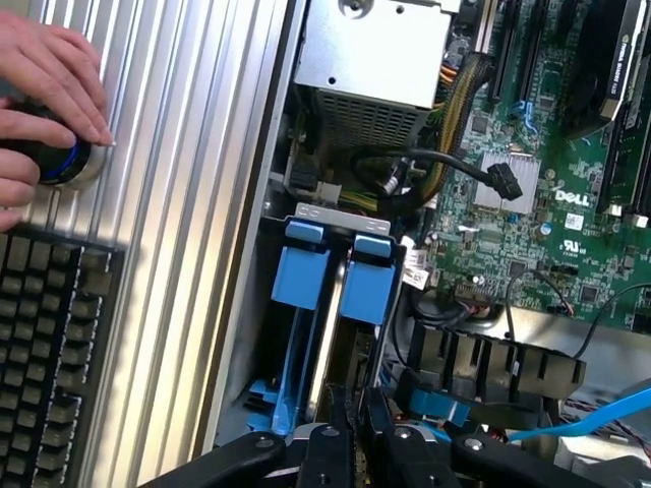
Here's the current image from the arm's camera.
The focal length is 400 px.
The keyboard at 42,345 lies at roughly 31.7cm from the camera.
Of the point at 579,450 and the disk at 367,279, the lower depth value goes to the disk at 367,279.
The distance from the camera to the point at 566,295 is 31.5cm.
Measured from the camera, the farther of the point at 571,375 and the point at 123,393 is the point at 123,393.
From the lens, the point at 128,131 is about 35.7cm away.
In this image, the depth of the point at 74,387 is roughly 32.7cm.
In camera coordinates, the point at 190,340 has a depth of 35.4cm.
